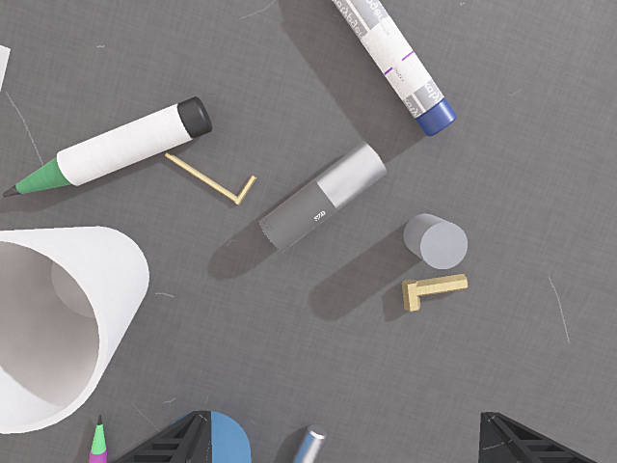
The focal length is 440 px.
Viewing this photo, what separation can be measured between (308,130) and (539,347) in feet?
0.618

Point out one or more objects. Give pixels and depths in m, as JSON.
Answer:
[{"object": "marker", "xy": [120, 148], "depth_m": 0.219}, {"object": "cup", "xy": [62, 317], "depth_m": 0.237}, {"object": "battery", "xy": [323, 197], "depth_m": 0.225}, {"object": "hex key", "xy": [212, 182], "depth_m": 0.240}, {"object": "cylinder", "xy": [436, 240], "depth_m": 0.219}]

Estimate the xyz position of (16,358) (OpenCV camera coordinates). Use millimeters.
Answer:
(-133, 58, 201)

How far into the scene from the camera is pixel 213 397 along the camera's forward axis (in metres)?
0.263

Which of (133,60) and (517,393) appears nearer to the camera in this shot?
(133,60)

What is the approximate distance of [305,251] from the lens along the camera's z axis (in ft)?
0.823

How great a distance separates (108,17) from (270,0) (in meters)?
0.083

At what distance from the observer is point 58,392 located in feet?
0.609

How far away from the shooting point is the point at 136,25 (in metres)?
0.227

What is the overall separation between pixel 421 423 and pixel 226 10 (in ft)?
0.858

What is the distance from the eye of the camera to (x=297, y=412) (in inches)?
10.51

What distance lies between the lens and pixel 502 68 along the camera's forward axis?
23.9cm

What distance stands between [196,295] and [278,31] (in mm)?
150

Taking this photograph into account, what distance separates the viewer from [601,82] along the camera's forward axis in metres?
0.242

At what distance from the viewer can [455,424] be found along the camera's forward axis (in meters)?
0.273

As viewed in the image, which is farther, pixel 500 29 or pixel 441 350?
pixel 441 350

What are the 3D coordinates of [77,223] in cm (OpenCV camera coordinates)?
(-12.7, -0.4, 24.3)
